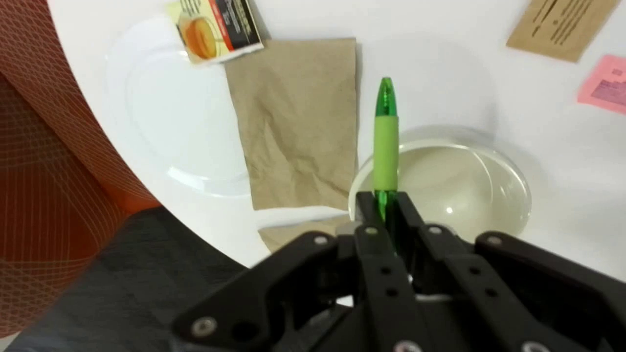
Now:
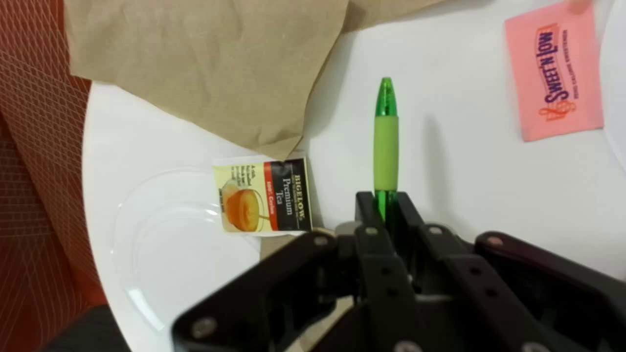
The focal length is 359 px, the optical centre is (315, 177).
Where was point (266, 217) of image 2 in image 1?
[220, 39]
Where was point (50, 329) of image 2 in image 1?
[97, 233]
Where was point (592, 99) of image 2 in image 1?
out of view
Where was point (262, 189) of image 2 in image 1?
[210, 14]
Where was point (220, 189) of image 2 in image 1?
[177, 25]
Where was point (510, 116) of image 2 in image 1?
out of view
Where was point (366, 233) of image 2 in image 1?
on the gripper
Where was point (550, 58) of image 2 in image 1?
out of view
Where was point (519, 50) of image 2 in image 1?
out of view
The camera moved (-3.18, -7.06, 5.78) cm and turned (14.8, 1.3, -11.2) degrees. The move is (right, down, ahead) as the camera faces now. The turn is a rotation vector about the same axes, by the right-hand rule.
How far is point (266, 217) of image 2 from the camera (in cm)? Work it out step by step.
Match in image 1: (220, 39)
Lens distortion: small
Without the rotation = (220, 39) rotated by (-14.8, -1.3, 11.2) degrees = (236, 122)
Shift in y = 122 - 217 = -95 px
Pixels from centre = 122 - 177 = -55 px
Depth = (focal length * move down - pixels from centre * move ahead) / shift = (359 * (-7.06) - (-55) * 5.78) / (-95) = (-2534.54 - (-317.9)) / (-95) = -2216.64 / (-95) = 23.3 cm
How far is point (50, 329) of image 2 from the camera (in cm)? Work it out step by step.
Match in image 1: (97, 233)
Lens distortion: small
Without the rotation = (97, 233) rotated by (-14.8, -1.3, 11.2) degrees = (55, 286)
Shift in y = 286 - 329 = -43 px
Pixels from centre = 286 - 177 = 109 px
Depth = (focal length * move down - pixels from centre * move ahead) / shift = (359 * (-7.06) - 109 * 5.78) / (-43) = (-2534.54 - 630.02) / (-43) = -3164.56 / (-43) = 73.6 cm
